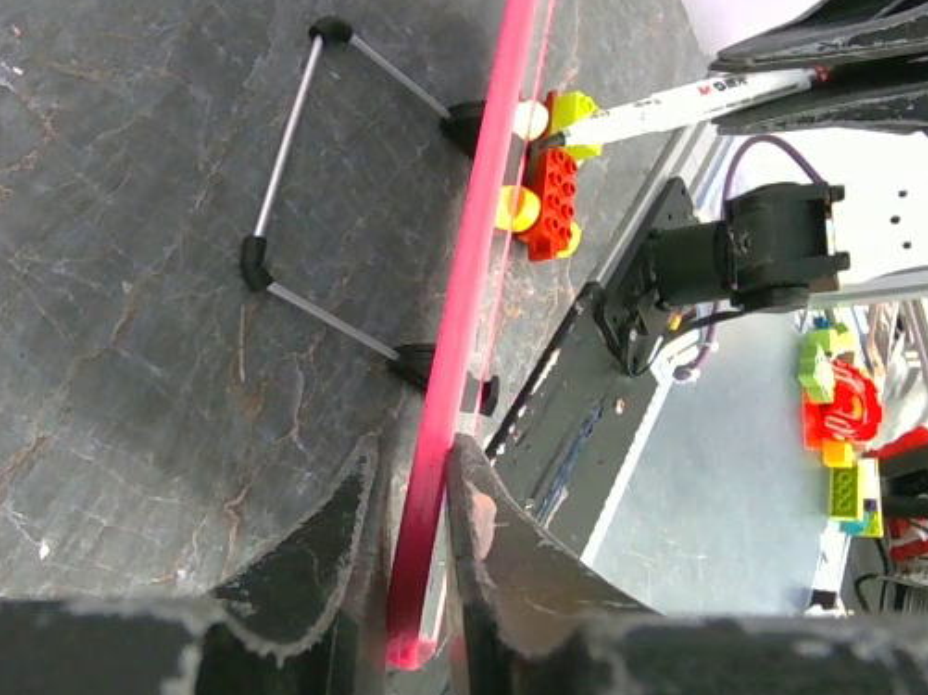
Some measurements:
The approach-axis offset between the TCP and the white marker at pixel (x=723, y=93) is 4.2 in.
Measured against the claw, the white marker at pixel (x=723, y=93) lies right.
